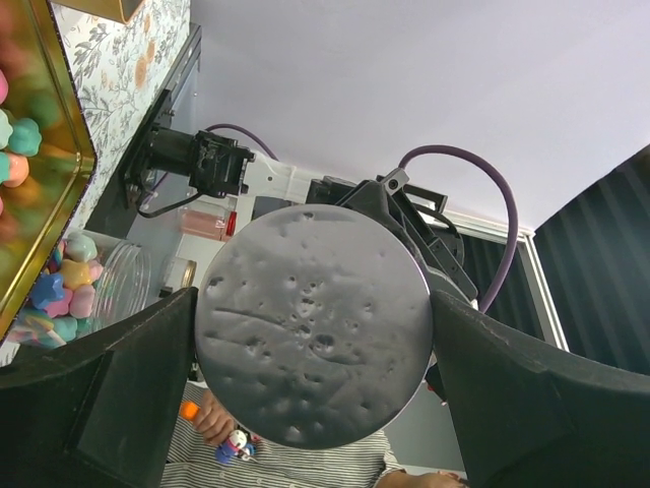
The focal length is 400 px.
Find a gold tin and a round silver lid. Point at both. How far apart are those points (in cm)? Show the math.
Gold tin: at (39, 207), depth: about 25.9 cm
Round silver lid: at (315, 327), depth: about 13.3 cm
Gap in the image plane: about 19.0 cm
Depth gap = 25.9 - 13.3 = 12.6 cm
Total distance = sqrt(gap in the image plane^2 + depth gap^2) = sqrt(19.0^2 + 12.6^2) = 22.8 cm
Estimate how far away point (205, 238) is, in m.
1.089
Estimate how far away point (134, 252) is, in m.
0.282
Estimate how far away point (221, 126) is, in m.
0.881
